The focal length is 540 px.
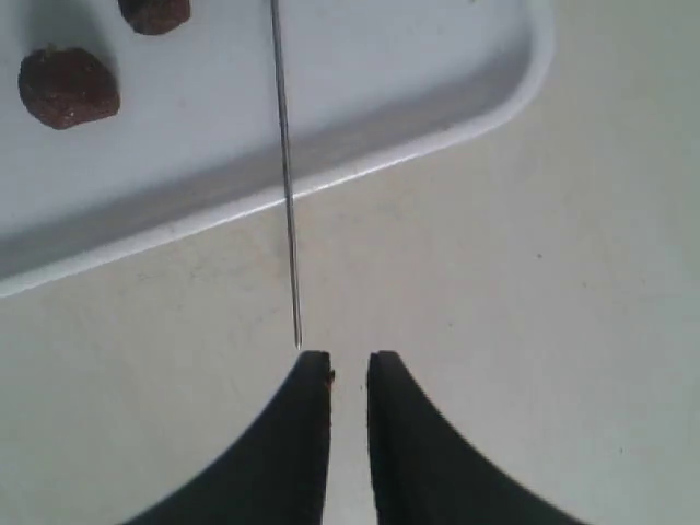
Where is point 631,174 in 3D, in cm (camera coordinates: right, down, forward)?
(10.4, -2.5, 20.0)

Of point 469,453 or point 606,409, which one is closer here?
point 469,453

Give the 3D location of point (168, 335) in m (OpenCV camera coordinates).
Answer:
(-0.070, 0.036, 0.212)

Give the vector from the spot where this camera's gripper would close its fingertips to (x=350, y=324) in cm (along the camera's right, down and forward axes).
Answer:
(0.1, 0.0, 9.1)

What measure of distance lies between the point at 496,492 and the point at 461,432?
0.534ft

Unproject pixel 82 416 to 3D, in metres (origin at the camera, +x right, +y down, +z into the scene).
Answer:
(-0.107, 0.070, 0.220)

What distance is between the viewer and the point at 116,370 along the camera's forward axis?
21.5 centimetres

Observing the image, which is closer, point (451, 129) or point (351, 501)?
point (451, 129)

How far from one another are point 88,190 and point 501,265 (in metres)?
0.156

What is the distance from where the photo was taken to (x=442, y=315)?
210mm

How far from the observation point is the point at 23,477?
22.7 cm

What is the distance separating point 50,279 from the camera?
0.677 feet

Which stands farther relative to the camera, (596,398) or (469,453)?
(596,398)

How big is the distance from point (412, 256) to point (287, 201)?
2.04 inches

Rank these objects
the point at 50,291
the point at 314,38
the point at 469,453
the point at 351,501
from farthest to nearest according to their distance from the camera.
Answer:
the point at 351,501 > the point at 50,291 > the point at 314,38 > the point at 469,453

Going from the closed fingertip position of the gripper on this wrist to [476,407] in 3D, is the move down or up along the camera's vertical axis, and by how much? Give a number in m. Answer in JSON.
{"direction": "down", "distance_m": 0.035}

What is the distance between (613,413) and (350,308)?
4.54 inches

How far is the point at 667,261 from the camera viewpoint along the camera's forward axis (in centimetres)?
20.7

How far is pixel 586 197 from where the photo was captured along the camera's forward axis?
201 millimetres

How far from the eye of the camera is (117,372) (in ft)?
0.706

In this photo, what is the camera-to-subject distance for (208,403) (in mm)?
218

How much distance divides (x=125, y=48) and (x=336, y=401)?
15.3cm

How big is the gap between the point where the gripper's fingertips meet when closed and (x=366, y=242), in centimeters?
9.0

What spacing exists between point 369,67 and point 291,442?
0.467 feet

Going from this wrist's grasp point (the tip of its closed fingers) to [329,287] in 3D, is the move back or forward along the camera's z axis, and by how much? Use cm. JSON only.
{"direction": "forward", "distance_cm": 8.7}

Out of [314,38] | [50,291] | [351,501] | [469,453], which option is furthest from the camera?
[351,501]

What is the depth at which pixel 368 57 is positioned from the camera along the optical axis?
18.8 cm
